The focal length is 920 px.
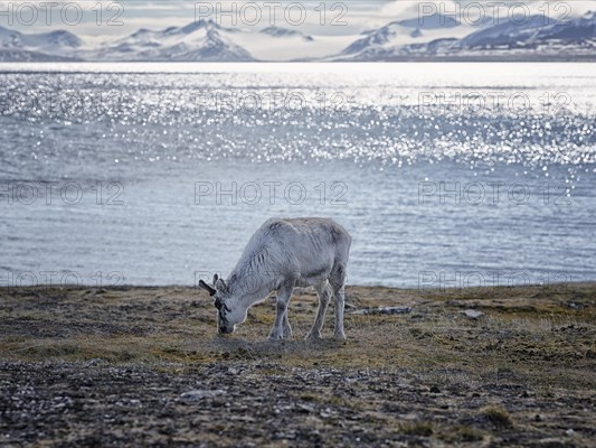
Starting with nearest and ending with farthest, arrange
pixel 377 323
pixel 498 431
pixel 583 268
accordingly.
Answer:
pixel 498 431 < pixel 377 323 < pixel 583 268

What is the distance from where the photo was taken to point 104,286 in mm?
33798

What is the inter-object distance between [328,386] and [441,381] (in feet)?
7.35

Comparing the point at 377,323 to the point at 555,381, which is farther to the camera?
the point at 377,323

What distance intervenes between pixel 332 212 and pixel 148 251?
1368cm

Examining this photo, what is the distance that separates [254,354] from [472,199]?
43.7 metres

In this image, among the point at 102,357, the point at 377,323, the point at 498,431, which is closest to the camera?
the point at 498,431

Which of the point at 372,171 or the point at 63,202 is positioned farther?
the point at 372,171

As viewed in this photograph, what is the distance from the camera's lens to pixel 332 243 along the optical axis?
2167 centimetres

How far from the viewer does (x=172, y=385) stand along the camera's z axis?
14646 mm

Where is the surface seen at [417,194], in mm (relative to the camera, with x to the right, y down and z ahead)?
(8150, -2018, 62634)

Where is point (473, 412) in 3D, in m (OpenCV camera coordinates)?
(2.57, 2.76, 13.44)

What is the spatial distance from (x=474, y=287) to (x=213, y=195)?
96.2ft

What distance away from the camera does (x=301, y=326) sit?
24391 millimetres

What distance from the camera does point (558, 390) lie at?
15.7m

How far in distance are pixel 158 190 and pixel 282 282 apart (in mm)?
44532

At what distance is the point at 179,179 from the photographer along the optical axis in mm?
71000

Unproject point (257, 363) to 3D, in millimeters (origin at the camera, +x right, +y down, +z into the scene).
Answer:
(-771, 2666, 17631)

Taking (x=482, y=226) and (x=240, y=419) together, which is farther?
(x=482, y=226)

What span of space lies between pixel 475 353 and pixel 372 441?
8.97 meters

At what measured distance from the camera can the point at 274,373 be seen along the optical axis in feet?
54.1

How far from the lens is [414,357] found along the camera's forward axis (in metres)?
19.7

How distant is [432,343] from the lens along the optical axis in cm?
2165
